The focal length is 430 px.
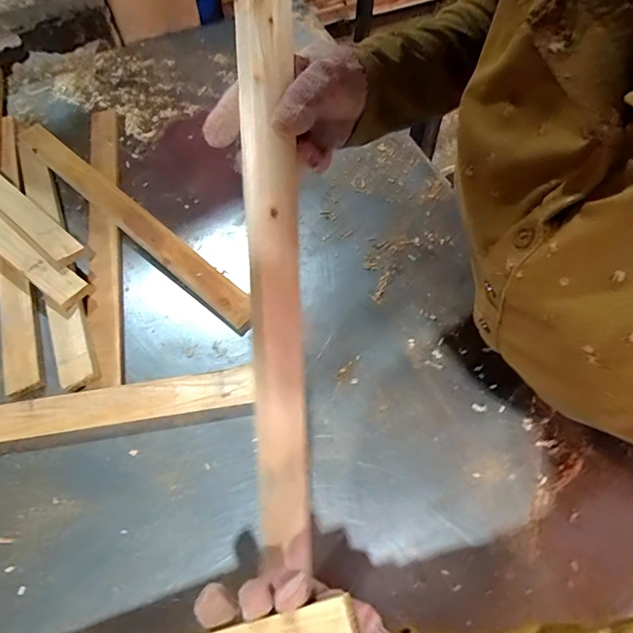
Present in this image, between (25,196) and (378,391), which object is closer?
(378,391)

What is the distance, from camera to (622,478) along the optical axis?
0.440 metres

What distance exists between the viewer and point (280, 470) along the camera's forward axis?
1.127 ft

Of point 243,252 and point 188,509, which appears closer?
point 188,509

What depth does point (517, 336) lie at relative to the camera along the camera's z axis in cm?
28.1

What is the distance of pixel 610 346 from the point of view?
19.7 centimetres

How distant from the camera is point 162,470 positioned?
45.5 centimetres

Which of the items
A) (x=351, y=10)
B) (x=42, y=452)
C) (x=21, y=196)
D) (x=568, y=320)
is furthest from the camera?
(x=351, y=10)

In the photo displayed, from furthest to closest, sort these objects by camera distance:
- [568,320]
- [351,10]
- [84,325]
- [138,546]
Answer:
[351,10] > [84,325] > [138,546] > [568,320]

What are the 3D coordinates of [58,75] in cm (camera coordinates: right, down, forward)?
(-49.6, -46.2, 79.9)

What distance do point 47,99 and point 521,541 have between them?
0.980m

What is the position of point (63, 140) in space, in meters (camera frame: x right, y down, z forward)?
(-0.418, -0.291, 0.691)

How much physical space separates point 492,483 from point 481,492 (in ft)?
0.049

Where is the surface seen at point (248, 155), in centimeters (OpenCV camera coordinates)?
(-4.7, -11.1, 29.3)

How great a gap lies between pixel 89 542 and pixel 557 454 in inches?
18.57

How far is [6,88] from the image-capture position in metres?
0.767

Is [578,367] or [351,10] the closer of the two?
[578,367]

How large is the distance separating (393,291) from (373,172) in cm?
21.0

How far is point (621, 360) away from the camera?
196mm

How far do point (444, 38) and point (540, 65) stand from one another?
0.171 m

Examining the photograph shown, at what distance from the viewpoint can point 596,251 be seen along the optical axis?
0.196 m

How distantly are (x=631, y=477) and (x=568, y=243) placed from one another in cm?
35.6

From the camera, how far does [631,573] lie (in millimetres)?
405
